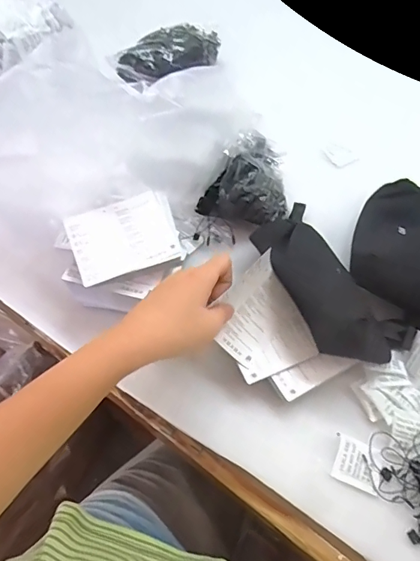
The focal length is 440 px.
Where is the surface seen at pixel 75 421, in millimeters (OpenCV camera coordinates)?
(-103, 107, 337)

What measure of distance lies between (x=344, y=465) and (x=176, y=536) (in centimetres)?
19.1

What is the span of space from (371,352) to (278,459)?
12.9cm

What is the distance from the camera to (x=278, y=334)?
437 millimetres

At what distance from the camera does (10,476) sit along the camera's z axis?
0.321 metres

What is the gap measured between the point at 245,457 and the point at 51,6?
0.661 meters

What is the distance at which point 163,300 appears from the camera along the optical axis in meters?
0.355

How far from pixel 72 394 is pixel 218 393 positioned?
14.4 centimetres

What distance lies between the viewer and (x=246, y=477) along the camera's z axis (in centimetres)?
39.8

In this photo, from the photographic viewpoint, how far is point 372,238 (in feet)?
1.603

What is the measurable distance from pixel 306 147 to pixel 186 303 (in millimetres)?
341

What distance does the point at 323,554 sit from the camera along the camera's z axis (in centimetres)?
37.0

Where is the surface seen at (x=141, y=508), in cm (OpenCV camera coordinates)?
(-7.0, 23.3, 45.2)

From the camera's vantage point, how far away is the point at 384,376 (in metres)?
0.432

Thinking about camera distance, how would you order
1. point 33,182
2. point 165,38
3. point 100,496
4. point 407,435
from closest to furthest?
point 407,435 → point 100,496 → point 33,182 → point 165,38

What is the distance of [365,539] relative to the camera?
372 millimetres

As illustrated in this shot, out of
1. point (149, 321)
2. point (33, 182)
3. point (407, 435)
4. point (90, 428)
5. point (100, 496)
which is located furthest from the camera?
point (90, 428)

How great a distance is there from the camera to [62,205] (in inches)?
20.23

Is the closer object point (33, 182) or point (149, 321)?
point (149, 321)

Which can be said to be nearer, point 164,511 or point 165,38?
point 164,511

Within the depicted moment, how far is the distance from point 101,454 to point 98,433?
46 mm

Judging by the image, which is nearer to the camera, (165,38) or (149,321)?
(149,321)

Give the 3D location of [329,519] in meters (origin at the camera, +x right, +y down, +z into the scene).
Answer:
(0.103, 0.205, 0.379)
